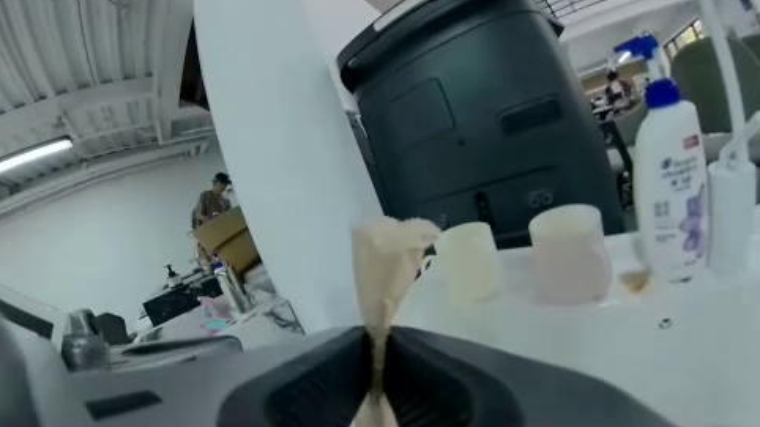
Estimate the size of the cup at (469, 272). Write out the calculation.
Real size ≈ 11.2 cm
Edge pixels: (458, 225), (476, 300)
Size in pixels = √((476 − 458)² + (300 − 225)²) = 77 px
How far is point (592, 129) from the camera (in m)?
0.365
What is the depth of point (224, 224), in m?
1.425
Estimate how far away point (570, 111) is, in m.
0.363
